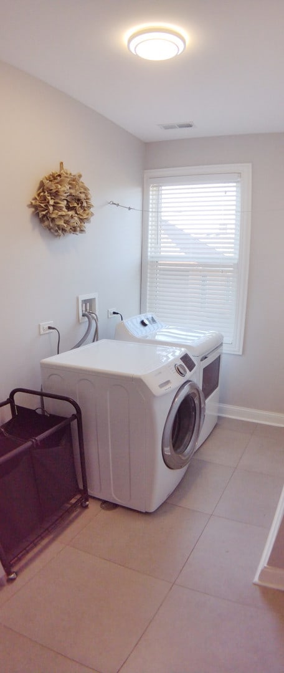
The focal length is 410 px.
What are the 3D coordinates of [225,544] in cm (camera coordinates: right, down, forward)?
(42, 105, 206)

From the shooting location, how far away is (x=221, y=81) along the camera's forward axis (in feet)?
7.32

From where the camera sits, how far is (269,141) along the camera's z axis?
3.13m

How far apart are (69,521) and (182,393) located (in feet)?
3.02

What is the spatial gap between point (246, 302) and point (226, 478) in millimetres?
1445

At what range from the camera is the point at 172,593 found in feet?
5.79

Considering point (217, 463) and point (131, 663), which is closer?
point (131, 663)

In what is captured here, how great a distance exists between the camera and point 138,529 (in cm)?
216

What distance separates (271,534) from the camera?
6.89 feet

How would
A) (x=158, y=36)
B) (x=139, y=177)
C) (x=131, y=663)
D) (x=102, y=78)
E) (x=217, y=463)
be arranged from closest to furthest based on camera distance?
(x=131, y=663), (x=158, y=36), (x=102, y=78), (x=217, y=463), (x=139, y=177)

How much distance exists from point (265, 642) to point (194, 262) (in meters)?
2.70

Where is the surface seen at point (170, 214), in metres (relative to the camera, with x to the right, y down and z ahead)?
(0.25, -1.07, 3.58)

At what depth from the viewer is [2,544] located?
5.85 ft

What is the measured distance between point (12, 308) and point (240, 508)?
1704 millimetres

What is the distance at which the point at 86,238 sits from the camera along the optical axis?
2.85 metres

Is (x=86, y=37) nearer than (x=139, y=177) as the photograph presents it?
Yes

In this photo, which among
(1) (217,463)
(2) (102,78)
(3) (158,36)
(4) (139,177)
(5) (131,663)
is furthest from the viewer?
(4) (139,177)

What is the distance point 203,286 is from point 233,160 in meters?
1.03

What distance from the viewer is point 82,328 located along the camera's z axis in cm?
290

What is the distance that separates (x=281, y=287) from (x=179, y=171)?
1.29 metres

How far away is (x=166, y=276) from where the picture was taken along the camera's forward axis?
12.1 feet

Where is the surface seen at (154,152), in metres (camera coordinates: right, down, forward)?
(0.10, -1.58, 3.55)
